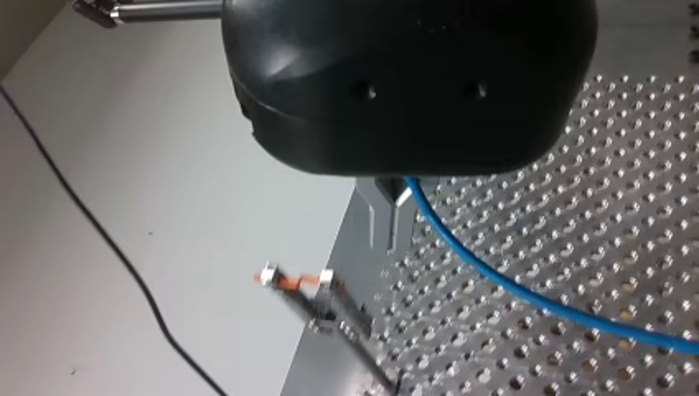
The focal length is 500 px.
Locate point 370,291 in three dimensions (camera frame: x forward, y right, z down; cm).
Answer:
(37.5, 1.1, 5.8)

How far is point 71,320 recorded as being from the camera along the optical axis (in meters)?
1.288

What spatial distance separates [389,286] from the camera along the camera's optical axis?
372mm

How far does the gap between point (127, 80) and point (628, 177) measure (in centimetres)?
183.7

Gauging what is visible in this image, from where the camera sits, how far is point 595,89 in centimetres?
42.1

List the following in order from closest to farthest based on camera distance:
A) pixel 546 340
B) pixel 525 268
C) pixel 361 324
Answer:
pixel 361 324, pixel 546 340, pixel 525 268

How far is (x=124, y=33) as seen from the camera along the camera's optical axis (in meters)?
2.019

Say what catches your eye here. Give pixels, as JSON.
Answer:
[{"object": "clip post", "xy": [300, 286]}, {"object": "blue cable", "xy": [513, 289]}]

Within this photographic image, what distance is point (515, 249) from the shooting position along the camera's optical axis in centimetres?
36.1

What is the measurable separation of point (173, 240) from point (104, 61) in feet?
3.326

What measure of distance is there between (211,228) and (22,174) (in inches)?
33.78

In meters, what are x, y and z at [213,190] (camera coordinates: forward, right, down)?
(1.387, -0.392, -0.064)

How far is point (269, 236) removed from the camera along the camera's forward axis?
1.229 metres

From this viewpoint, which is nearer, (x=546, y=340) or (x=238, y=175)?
(x=546, y=340)

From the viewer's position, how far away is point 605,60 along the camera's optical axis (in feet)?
1.428

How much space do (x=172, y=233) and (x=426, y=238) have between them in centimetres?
110.5

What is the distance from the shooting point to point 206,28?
74.61 inches

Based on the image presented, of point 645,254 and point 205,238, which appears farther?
point 205,238
